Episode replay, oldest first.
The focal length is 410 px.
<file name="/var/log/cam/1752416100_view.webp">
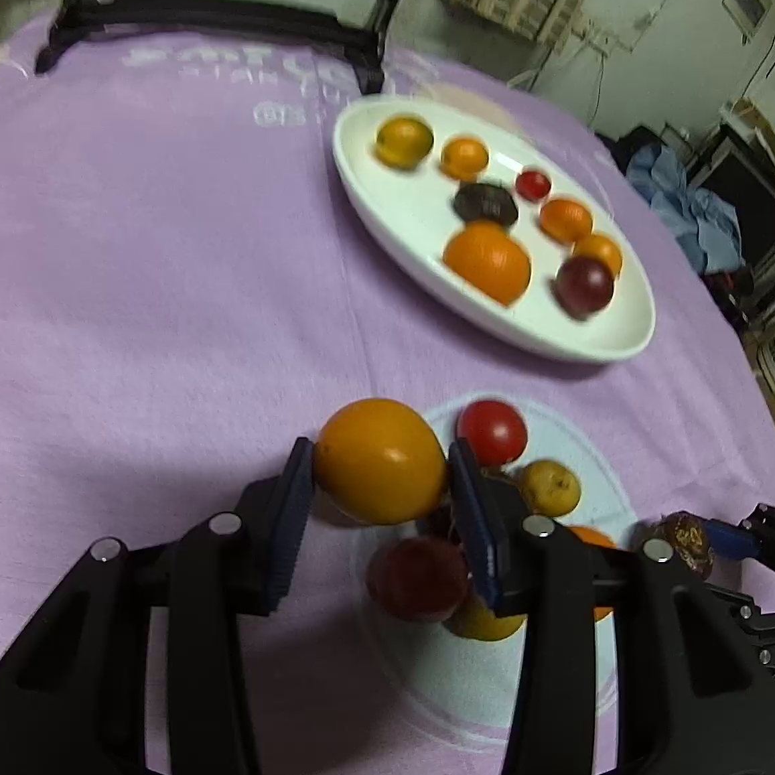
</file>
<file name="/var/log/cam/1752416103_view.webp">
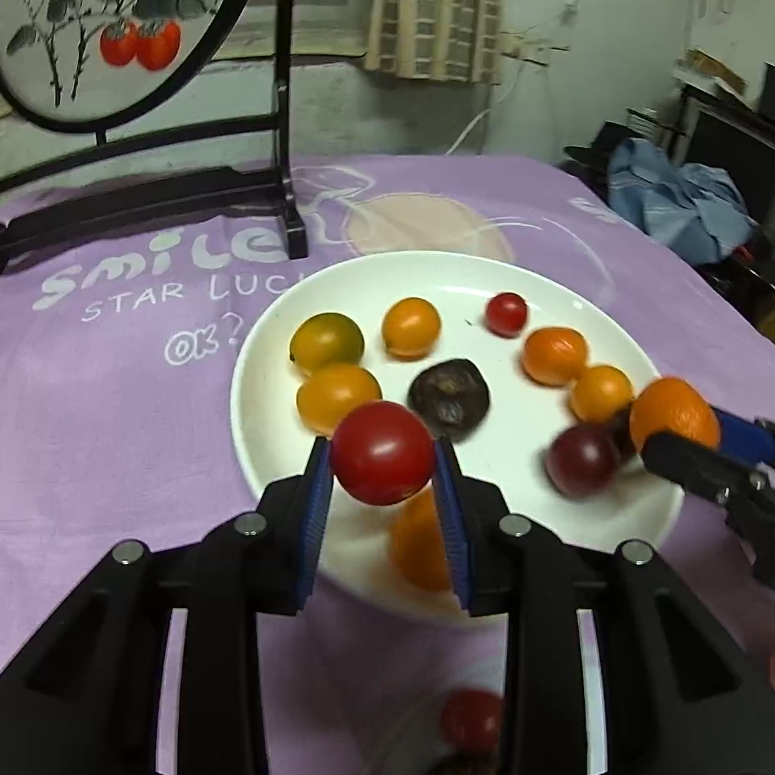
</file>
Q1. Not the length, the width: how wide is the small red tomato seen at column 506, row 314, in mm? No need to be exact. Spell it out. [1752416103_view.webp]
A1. thirty millimetres

